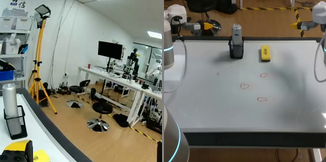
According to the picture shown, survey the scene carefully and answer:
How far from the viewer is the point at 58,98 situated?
8.372 ft

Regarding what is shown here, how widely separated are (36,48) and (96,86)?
8.240 feet

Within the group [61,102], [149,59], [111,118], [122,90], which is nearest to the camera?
[111,118]

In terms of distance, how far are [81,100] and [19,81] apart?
149.8cm

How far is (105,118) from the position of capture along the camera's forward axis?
6.452ft

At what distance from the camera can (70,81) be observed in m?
3.310

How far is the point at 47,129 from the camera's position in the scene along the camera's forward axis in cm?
42.0

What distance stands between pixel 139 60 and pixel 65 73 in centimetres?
425.9

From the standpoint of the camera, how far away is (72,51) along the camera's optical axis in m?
3.072

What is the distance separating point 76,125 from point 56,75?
1.633 metres

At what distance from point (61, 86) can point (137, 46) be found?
15.387 feet

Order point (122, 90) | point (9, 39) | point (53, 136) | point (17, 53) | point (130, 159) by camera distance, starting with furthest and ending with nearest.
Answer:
point (122, 90)
point (17, 53)
point (9, 39)
point (130, 159)
point (53, 136)

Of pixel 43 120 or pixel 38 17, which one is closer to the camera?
pixel 43 120

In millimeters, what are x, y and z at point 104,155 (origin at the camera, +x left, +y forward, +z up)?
(-265, 1093, -903)

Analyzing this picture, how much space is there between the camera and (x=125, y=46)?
489.6cm

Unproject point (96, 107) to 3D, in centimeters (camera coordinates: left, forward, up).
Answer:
(-22.8, 157.6, -38.3)

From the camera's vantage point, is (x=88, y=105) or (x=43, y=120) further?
(x=88, y=105)

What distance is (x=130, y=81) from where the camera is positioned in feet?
6.194

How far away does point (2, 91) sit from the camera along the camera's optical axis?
0.290 m

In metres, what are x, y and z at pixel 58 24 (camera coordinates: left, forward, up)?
(0.606, 2.536, 1.453)

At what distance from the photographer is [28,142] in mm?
84

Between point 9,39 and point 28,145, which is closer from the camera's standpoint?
point 28,145

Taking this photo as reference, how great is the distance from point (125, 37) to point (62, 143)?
18.072 ft
